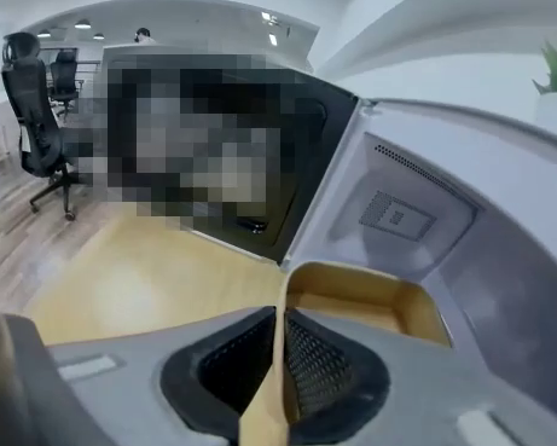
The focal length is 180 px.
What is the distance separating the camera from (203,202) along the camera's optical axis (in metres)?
0.257

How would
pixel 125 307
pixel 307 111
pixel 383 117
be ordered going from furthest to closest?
pixel 125 307 > pixel 307 111 > pixel 383 117

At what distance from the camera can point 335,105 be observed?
15.4cm

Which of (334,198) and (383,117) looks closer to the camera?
(383,117)

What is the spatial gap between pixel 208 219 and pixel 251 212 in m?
0.073

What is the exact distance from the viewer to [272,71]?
0.148 metres

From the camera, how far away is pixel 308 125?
6.78 inches

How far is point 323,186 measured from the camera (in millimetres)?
199

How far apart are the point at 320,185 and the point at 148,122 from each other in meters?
0.246

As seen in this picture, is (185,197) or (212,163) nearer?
(212,163)

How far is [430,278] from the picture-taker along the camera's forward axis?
27.5cm

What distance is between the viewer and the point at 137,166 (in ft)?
0.793

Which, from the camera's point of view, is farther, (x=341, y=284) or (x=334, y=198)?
(x=334, y=198)

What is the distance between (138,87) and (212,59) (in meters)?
0.114

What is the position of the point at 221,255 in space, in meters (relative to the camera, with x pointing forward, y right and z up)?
(0.277, -0.089, -0.051)

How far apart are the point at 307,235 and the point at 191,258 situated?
6.89 inches

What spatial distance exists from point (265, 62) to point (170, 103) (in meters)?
0.125

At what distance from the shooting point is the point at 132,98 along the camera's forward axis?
0.179 metres

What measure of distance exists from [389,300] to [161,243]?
12.25 inches

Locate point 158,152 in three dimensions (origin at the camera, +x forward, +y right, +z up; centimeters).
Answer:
(22.7, -17.2, 10.0)

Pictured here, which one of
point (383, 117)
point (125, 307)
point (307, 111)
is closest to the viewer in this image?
point (383, 117)

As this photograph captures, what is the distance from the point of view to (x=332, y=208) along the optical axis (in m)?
0.208

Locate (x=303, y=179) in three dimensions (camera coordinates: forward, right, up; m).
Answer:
(0.205, 0.029, 0.050)
